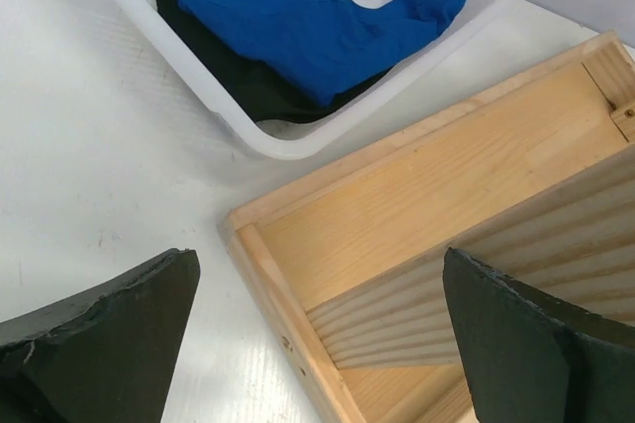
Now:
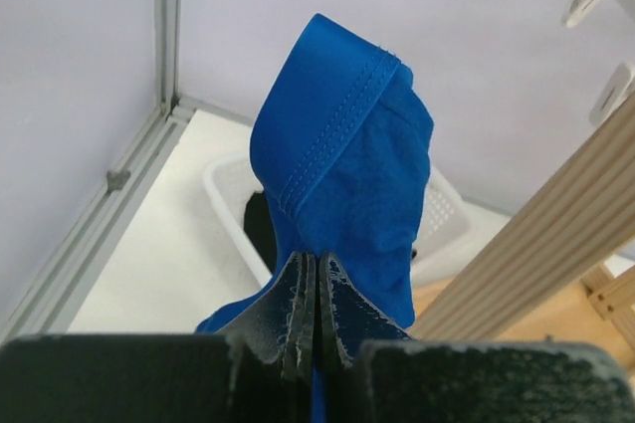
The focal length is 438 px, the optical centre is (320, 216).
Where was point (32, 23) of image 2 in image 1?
out of view
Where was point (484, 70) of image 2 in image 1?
out of view
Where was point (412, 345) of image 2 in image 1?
on the gripper
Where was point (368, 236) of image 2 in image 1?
moved
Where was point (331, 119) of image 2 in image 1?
moved
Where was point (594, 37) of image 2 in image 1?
out of view
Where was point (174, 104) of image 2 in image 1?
out of view
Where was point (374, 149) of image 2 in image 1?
moved
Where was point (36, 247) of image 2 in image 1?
out of view
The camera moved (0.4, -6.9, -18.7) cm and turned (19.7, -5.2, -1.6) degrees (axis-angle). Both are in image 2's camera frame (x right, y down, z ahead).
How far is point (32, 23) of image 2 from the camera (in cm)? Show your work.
In image 1: out of view, so can't triangulate
Depth by eye ≈ 38.1 cm
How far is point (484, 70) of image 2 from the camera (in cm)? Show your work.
In image 1: out of view, so can't triangulate
Depth by eye ≈ 64.5 cm
